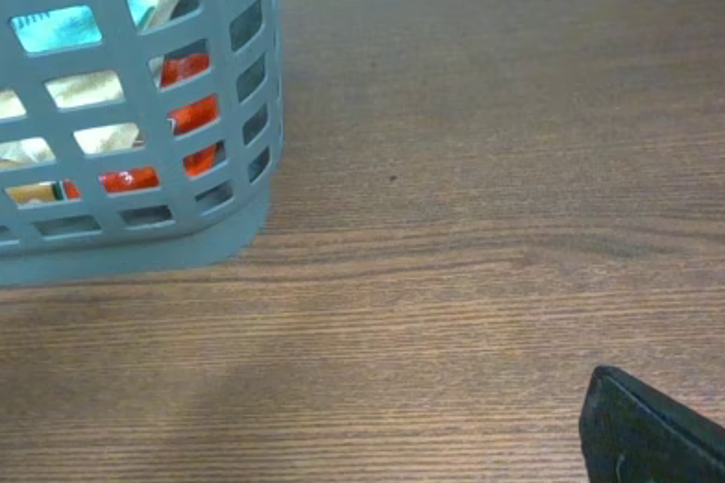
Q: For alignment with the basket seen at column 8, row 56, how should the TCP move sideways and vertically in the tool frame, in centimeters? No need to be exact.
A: Left 8 cm, up 3 cm
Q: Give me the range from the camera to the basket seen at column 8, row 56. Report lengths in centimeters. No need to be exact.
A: 18 cm
